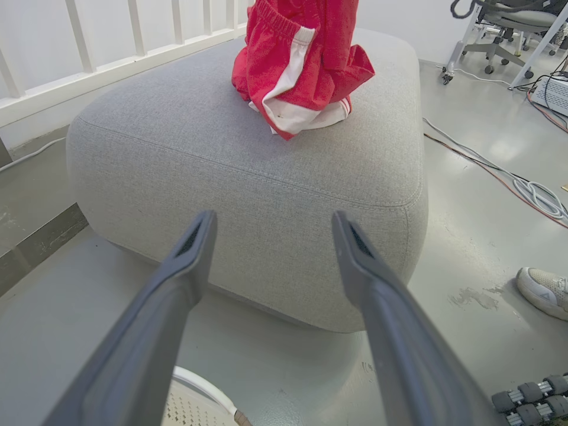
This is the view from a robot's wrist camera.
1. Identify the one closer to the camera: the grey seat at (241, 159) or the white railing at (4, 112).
The grey seat
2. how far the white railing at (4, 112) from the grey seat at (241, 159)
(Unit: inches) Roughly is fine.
21 in
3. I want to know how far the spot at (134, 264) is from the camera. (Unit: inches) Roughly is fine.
23 in
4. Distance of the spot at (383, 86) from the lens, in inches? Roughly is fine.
21 in
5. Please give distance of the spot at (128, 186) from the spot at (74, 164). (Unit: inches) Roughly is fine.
4 in
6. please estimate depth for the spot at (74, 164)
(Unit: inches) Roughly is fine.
16 in
